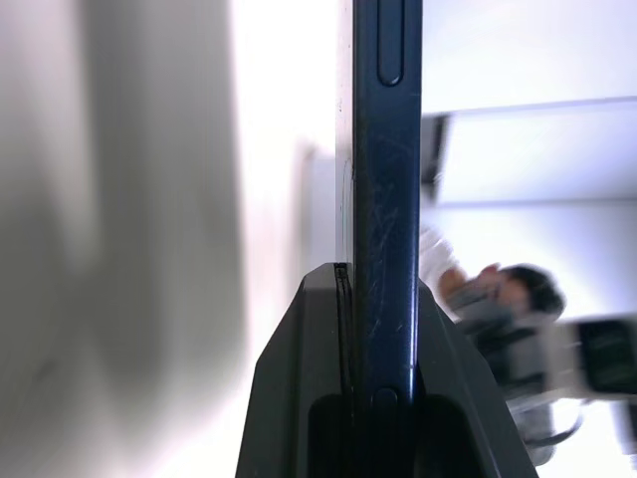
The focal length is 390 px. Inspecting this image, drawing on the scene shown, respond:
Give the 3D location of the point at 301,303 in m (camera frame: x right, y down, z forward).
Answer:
(-0.003, 0.012, 0.075)

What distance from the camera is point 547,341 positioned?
0.247m

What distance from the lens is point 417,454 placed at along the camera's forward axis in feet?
0.202

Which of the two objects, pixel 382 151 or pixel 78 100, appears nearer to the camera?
pixel 382 151

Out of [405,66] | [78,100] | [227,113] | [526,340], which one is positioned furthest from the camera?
[526,340]

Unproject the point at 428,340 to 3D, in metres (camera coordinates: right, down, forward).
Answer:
(0.020, 0.018, 0.070)

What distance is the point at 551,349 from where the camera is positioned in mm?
245

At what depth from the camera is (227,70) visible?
0.155 metres

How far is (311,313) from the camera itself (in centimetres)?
7.2

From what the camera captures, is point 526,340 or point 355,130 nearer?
point 355,130

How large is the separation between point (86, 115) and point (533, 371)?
270mm

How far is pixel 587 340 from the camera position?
0.770ft

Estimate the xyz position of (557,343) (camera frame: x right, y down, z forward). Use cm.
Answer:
(15.1, 6.4, 24.4)

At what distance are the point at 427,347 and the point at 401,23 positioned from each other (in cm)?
5.3

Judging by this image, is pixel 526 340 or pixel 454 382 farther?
pixel 526 340

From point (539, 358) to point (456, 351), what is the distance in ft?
0.719

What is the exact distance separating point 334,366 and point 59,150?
71 millimetres

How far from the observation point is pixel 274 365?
0.212 feet

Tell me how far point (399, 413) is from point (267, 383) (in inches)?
0.82

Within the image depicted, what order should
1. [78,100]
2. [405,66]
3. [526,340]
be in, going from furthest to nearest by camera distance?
[526,340] → [78,100] → [405,66]

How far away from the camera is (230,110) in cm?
16.0

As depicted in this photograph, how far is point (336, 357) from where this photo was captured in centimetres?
6.5
